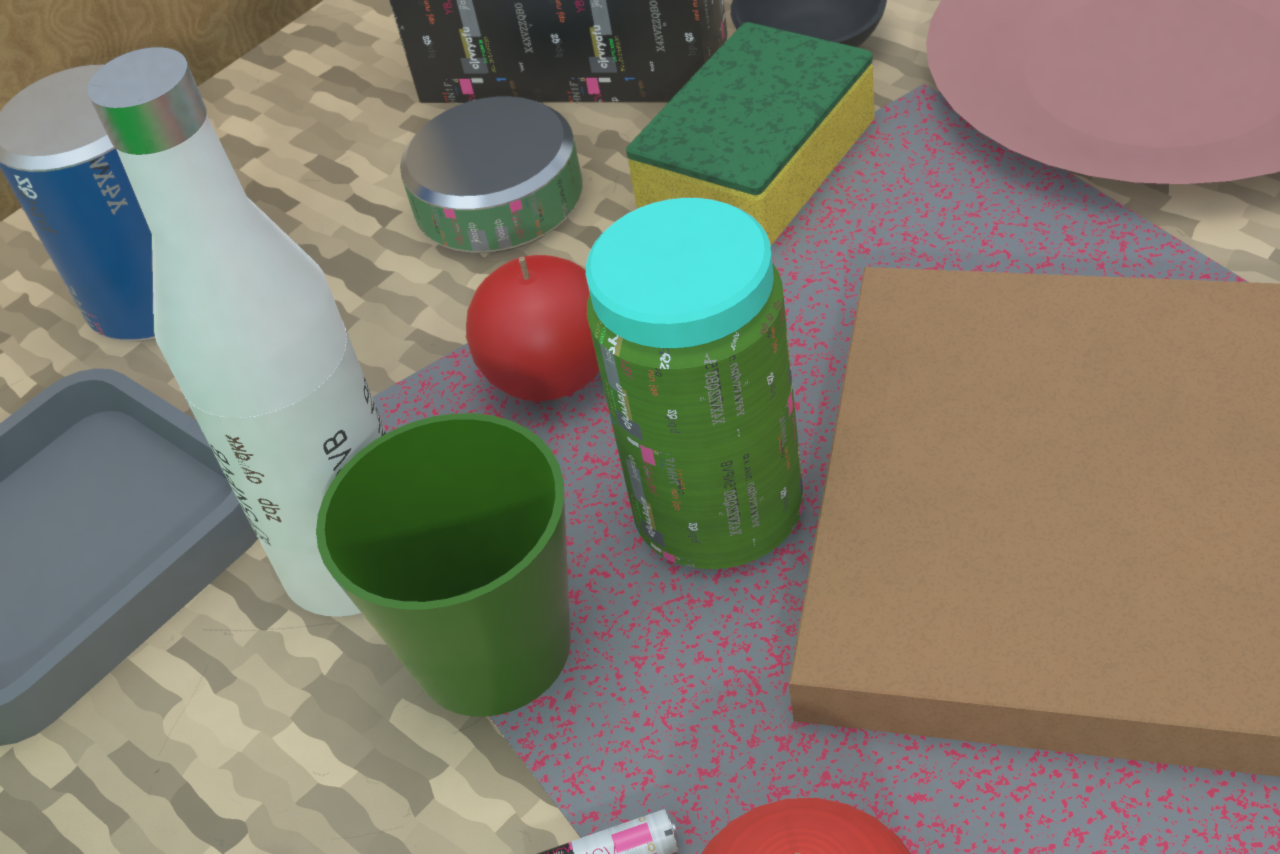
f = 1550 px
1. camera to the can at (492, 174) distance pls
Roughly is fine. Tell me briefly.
Roughly 0.73 m from the viewpoint.
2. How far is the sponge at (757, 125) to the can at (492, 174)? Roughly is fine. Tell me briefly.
Looks like 0.13 m.
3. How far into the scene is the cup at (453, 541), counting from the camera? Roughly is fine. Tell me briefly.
Roughly 0.58 m.
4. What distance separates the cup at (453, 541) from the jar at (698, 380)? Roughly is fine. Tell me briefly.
I get 0.13 m.
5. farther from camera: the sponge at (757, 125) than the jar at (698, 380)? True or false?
True
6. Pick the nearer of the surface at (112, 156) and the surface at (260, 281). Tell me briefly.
The surface at (260, 281), it seems.
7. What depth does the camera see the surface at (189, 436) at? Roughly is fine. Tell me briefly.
It's 0.66 m away.
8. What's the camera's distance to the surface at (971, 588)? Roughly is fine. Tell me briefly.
0.54 m.
